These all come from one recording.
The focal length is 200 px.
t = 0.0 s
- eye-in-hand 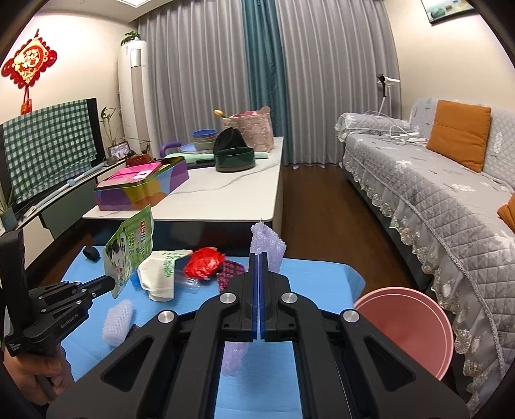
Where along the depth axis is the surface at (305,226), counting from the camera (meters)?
About 1.078 meters
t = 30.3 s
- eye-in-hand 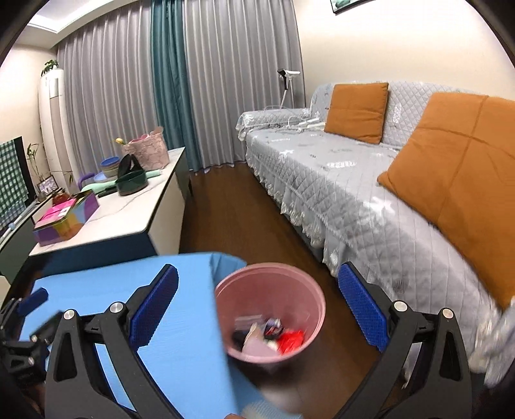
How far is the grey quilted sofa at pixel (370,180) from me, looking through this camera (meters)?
About 0.529 meters
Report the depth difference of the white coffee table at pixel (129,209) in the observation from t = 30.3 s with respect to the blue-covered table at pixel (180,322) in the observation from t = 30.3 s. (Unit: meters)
About 0.222 meters
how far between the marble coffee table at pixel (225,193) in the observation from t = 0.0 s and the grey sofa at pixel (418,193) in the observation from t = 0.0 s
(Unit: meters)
About 0.664 meters
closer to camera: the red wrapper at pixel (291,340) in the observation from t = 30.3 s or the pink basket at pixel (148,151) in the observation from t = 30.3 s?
The red wrapper
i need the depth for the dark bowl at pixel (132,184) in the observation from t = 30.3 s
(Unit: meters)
About 0.651 meters
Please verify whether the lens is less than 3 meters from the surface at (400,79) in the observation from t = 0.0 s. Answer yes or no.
Yes
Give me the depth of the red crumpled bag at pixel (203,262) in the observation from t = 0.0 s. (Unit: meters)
About 0.362 meters
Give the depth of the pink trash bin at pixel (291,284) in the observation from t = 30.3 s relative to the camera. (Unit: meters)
About 0.469 meters
